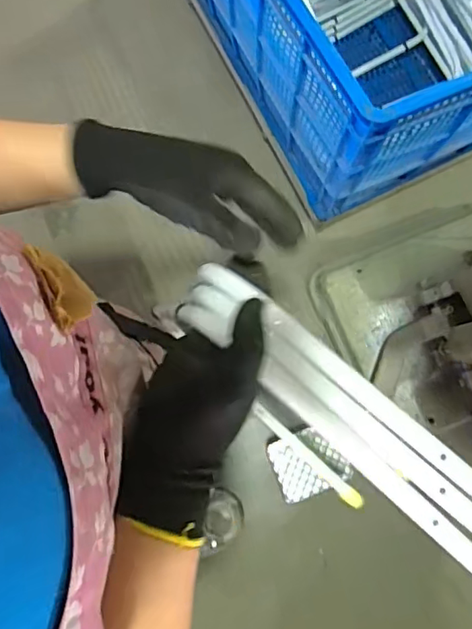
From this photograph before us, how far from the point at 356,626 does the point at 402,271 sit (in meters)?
0.828

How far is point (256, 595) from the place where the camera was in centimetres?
145.1

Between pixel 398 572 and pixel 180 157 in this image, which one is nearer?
pixel 180 157

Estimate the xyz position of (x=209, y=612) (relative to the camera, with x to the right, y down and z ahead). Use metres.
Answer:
(-0.057, 0.701, 1.465)

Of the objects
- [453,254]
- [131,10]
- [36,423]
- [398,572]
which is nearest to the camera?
[36,423]

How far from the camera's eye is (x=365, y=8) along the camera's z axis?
1361 mm

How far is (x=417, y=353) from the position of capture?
1.233m

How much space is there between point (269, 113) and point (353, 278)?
19.25 inches

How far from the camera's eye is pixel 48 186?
0.374 m

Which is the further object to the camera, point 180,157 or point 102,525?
point 180,157

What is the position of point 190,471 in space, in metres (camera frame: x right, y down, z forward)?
(-0.026, 0.089, 0.345)

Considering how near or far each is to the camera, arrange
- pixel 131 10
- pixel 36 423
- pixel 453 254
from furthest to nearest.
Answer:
pixel 131 10 > pixel 453 254 > pixel 36 423

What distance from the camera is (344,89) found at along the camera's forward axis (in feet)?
2.742

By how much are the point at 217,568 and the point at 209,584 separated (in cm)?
4.2

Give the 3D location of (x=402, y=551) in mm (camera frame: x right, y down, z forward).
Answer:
(398, 535, 1361)

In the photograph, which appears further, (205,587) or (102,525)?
(205,587)

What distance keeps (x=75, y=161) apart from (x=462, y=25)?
131.1cm

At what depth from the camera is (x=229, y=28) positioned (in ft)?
4.085

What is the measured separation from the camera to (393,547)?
1367mm

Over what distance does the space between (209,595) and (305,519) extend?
30.2 centimetres

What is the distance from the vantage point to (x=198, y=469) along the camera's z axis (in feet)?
1.130

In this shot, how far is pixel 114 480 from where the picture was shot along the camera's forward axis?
308 millimetres

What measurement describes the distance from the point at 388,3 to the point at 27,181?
136.8 cm
